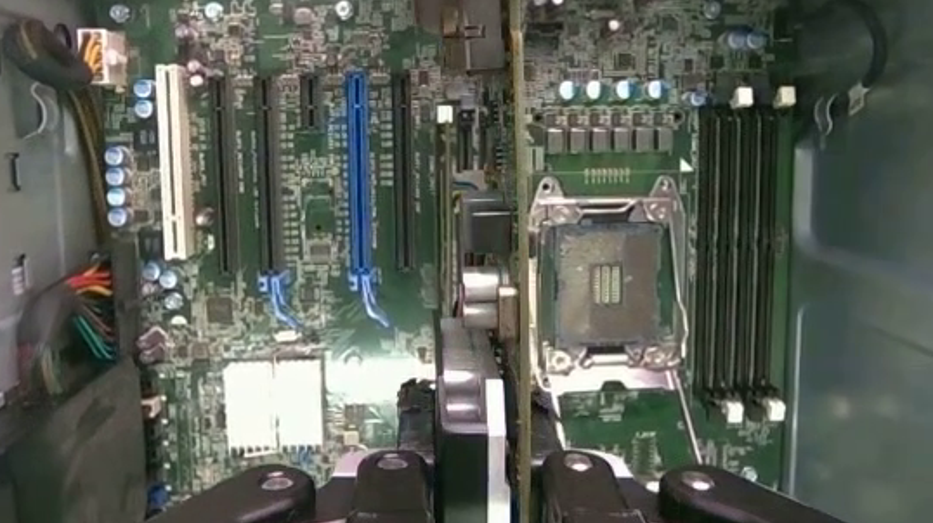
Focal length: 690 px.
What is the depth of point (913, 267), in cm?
24.7
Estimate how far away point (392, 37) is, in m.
0.31
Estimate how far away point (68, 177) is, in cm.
29.0
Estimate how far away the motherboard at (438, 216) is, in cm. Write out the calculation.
Real size ≈ 31.5 cm
Opposite edges: (114, 225), (788, 207)
Size in pixels = √((788 − 114)² + (225 − 207)²) = 674 px
Distance = focal length × real size / size in pixels = 690 × 31.5 / 674 = 32.2 cm
